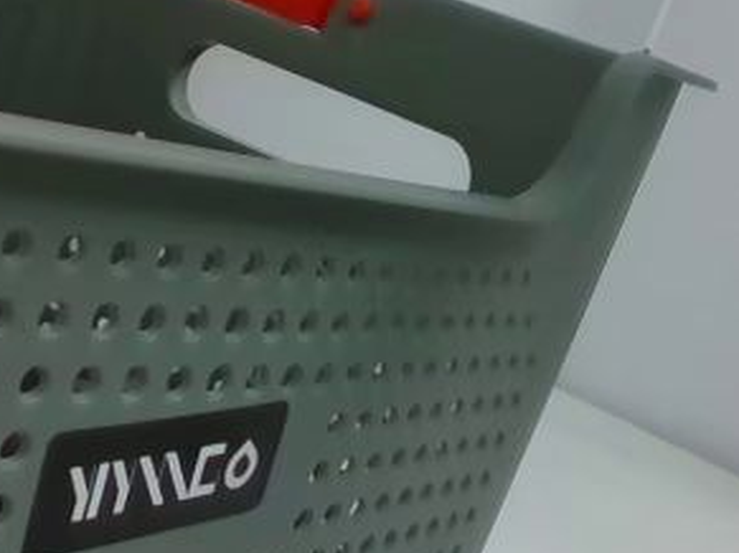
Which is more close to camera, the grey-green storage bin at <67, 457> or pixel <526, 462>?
grey-green storage bin at <67, 457>

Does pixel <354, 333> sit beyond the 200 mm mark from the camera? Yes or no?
Yes.

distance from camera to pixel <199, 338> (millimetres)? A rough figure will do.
246

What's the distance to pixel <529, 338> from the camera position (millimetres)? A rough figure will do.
353

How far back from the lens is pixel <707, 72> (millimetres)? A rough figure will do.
881

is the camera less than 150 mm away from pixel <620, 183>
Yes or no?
No.

